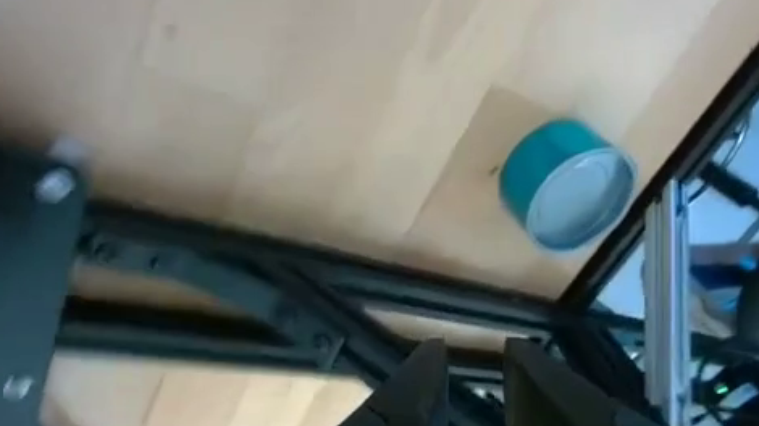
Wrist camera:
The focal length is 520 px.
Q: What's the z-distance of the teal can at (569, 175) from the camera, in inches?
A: 10.0 in
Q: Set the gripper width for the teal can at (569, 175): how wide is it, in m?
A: 0.068 m
